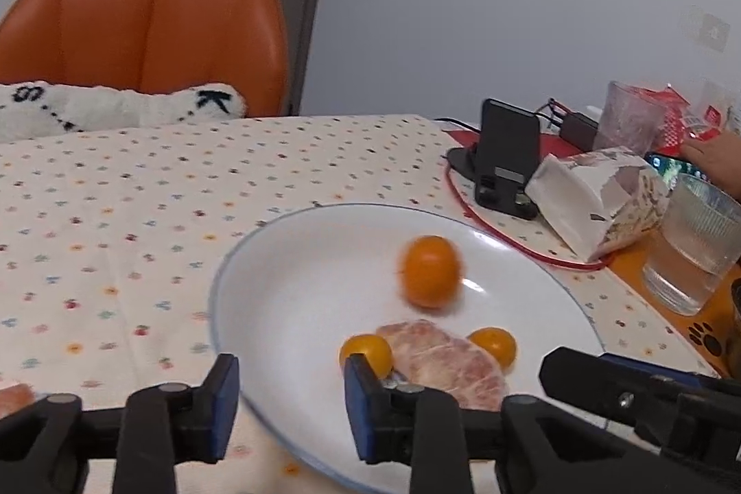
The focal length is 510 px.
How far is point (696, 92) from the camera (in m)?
0.641
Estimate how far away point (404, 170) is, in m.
0.472
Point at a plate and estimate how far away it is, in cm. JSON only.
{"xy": [312, 280], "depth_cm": 29.4}
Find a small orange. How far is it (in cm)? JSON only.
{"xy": [430, 267], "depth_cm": 28.1}
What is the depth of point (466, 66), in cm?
114.9
